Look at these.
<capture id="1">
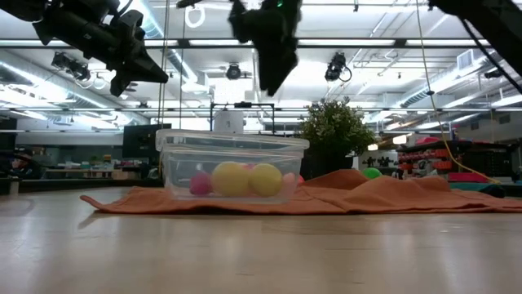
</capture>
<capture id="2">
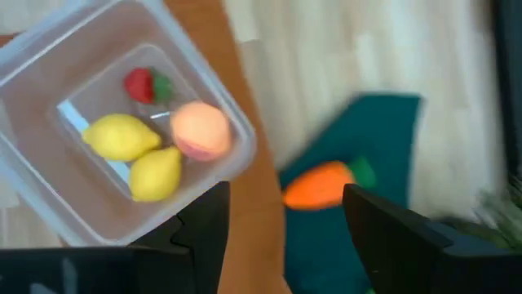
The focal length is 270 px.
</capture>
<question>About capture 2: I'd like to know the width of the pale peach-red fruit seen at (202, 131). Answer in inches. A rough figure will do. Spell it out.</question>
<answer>Two inches</answer>
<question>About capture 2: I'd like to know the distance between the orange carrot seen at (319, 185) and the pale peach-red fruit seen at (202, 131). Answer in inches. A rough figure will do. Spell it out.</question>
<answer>Five inches</answer>
